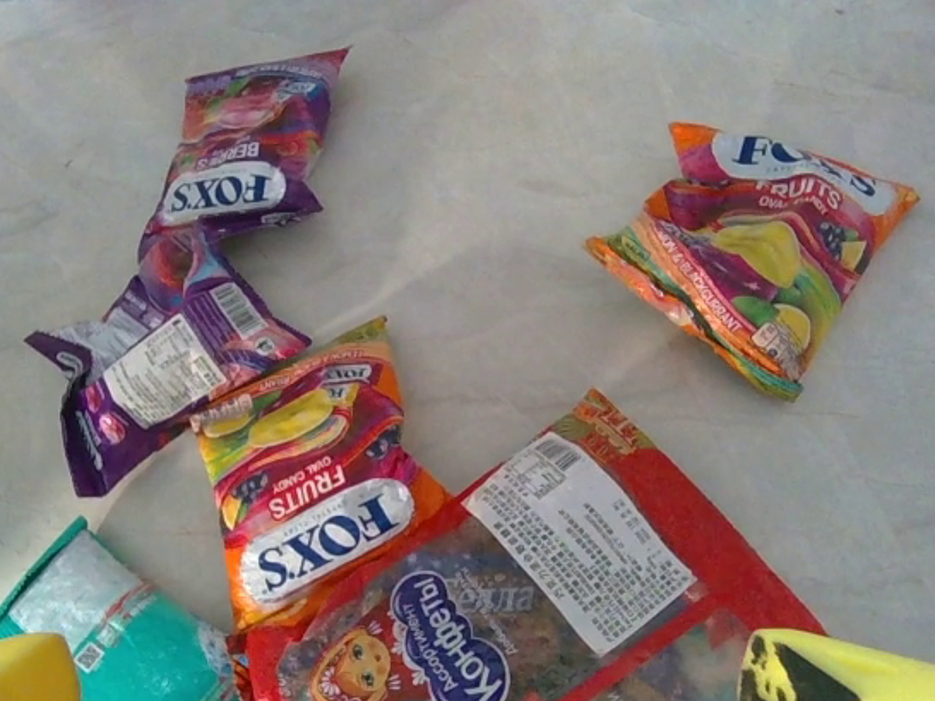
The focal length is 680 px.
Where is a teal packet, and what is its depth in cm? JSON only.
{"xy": [154, 669], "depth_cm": 33.4}
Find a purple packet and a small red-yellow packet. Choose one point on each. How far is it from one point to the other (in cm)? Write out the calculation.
Purple packet: pixel (127, 401), depth ≈ 38.9 cm
Small red-yellow packet: pixel (749, 249), depth ≈ 32.2 cm
Offset across the image ≈ 33.4 cm
Depth offset = 38.9 - 32.2 = 6.7 cm
Straight-line distance = sqrt(offset across the image^2 + depth offset^2) = sqrt(33.4^2 + 6.7^2) = 34.1 cm
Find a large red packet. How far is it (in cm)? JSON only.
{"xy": [485, 676], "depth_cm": 27.4}
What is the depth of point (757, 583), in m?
0.290
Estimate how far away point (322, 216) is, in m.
0.461
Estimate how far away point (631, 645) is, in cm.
27.4
